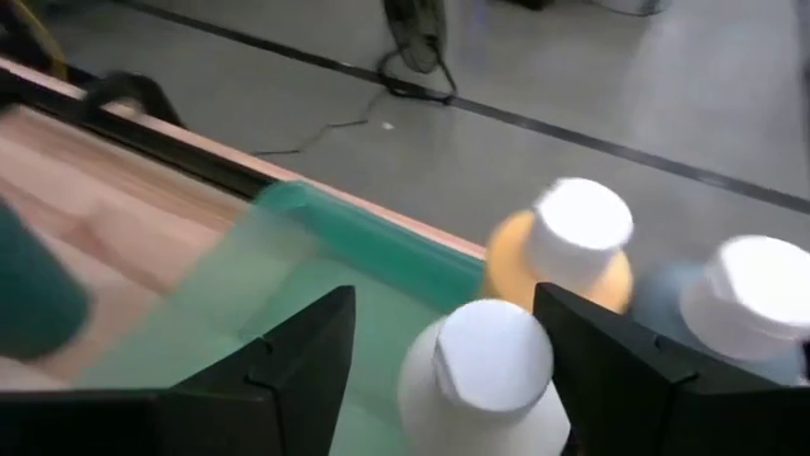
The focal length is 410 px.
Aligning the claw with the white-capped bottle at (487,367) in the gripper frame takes 0.6 cm to the right and 0.5 cm down.
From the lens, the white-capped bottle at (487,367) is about 9.1 cm away.
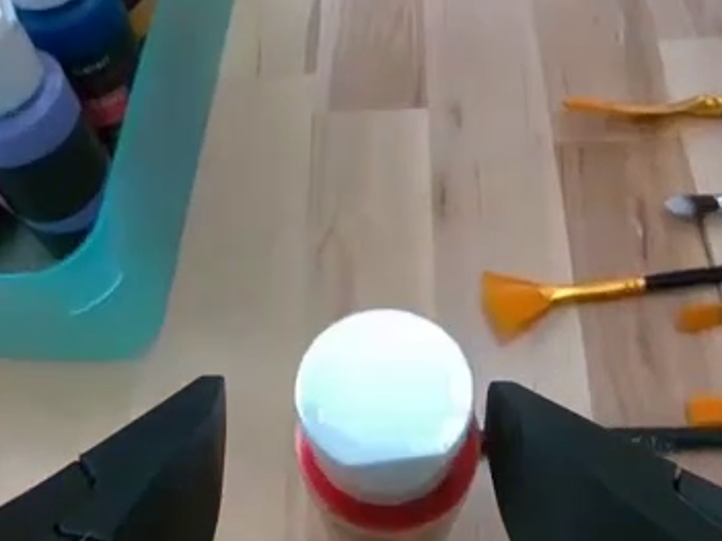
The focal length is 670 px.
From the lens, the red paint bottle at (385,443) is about 9.5 cm away.
